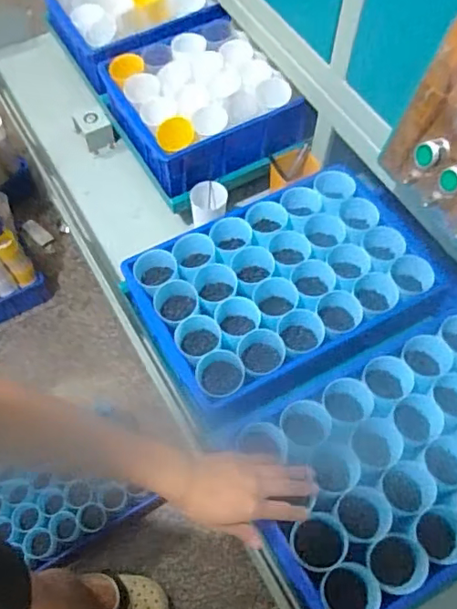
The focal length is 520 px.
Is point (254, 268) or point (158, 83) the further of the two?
point (158, 83)

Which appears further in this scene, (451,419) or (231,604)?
(231,604)

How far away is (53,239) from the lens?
66.11 inches

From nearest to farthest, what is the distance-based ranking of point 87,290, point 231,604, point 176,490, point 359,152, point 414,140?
point 176,490
point 414,140
point 359,152
point 231,604
point 87,290

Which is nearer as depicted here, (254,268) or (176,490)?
(176,490)

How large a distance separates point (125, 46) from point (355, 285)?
610mm

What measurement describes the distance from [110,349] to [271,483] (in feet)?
3.336

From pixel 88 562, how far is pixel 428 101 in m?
1.135

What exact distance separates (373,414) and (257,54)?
0.654 m

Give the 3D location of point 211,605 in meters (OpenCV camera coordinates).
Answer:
(-0.043, 0.712, 1.120)

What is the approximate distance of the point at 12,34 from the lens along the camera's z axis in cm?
132.1

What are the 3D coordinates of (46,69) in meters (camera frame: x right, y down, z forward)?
(-0.457, -0.565, 1.342)

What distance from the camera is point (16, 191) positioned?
1728mm

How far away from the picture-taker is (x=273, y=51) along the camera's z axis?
943 millimetres

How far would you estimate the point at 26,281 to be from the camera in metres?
1.430

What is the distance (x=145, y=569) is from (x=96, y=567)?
117 mm

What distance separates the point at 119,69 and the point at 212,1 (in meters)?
0.223

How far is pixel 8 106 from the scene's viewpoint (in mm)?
1134

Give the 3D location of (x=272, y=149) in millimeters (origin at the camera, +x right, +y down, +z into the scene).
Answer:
(72, -263, 964)

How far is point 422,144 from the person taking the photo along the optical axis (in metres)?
0.629

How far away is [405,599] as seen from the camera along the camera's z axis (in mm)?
545

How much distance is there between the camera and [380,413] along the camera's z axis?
663 millimetres

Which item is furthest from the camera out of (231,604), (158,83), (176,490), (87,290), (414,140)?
(87,290)
